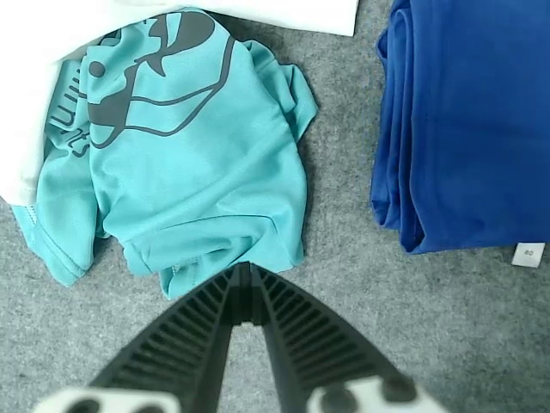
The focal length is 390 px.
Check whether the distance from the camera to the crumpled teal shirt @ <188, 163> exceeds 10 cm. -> Yes
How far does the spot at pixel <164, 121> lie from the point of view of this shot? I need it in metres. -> 0.234 m
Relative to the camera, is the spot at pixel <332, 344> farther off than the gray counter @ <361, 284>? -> No
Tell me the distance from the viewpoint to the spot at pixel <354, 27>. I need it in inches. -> 10.1 in
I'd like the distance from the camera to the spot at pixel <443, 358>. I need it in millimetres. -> 255 mm
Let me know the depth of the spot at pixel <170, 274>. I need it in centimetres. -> 27.6 cm
